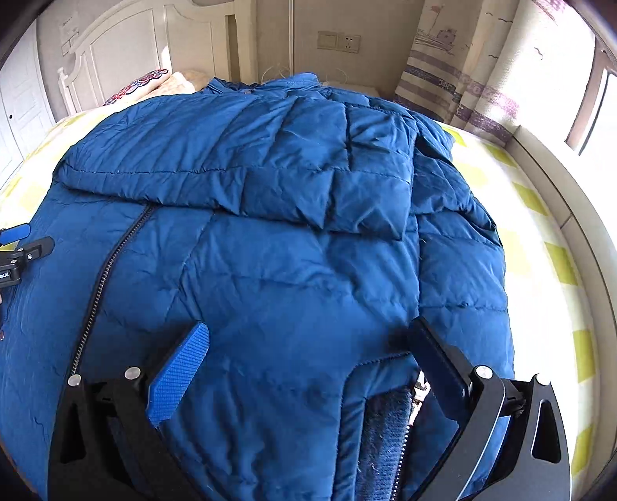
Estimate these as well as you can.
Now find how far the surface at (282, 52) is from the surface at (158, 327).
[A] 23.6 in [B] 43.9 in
B
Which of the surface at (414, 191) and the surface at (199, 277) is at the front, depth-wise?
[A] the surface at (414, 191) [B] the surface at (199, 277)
B
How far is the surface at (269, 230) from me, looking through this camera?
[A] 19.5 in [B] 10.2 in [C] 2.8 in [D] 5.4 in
D
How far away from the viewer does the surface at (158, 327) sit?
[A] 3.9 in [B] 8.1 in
A
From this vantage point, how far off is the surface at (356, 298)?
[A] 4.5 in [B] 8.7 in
A
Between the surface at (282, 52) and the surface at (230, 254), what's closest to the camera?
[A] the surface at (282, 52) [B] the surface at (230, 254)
B
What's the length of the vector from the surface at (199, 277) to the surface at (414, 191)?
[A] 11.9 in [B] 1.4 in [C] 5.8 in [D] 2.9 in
C
